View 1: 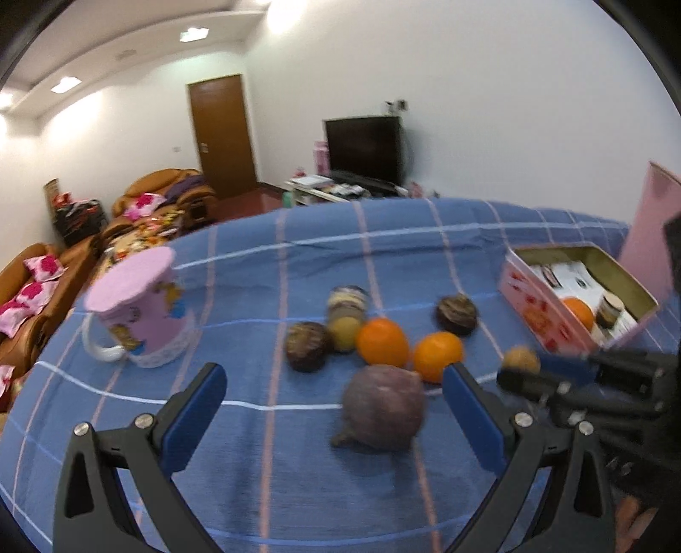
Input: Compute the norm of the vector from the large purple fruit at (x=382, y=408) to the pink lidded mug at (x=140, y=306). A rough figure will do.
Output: Roughly 19 cm.
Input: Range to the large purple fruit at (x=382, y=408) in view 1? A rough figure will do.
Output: That's 12 cm.
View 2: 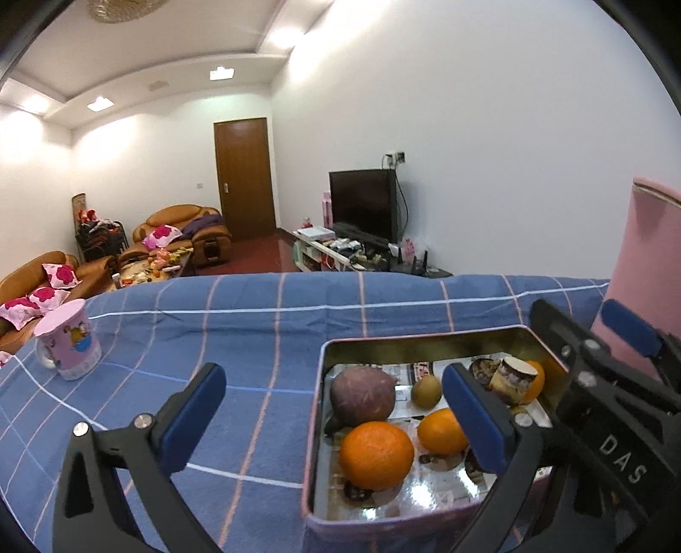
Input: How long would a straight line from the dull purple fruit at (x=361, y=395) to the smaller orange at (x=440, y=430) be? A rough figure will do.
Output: Roughly 6 cm in a straight line.
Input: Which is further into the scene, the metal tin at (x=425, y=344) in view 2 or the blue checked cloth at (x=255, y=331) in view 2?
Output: The blue checked cloth is the more distant one.
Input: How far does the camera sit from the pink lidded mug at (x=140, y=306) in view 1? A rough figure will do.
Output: It's 17 cm away.
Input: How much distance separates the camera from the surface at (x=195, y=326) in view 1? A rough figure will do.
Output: I'd say 24 cm.
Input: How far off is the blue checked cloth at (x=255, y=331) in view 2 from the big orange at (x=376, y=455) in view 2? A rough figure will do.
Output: About 18 cm apart.
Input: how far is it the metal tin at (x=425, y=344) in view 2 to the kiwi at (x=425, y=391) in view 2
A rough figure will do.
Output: approx 4 cm
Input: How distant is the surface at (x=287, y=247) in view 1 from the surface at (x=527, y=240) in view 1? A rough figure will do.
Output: I get 30 cm.
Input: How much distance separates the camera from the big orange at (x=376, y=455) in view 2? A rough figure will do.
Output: I'd say 13 cm.
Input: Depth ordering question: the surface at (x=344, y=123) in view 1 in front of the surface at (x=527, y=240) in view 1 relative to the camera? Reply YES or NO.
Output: NO.
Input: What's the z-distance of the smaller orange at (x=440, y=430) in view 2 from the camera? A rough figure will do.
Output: 14 cm from the camera.
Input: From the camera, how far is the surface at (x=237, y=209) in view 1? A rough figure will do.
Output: 325 cm.
